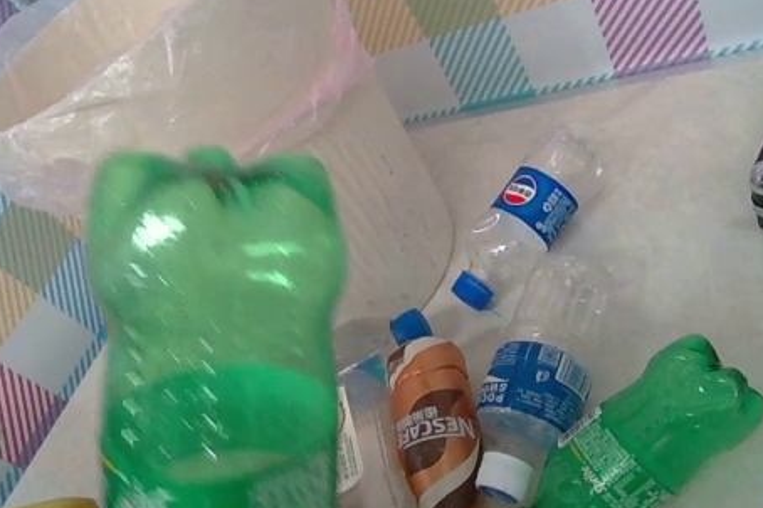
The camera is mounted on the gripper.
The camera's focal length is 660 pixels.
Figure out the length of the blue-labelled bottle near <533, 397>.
I'd guess 6 inches.
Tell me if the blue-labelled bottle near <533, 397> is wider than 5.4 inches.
No.
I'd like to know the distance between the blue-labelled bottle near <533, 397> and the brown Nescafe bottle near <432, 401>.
My estimate is 3 inches.
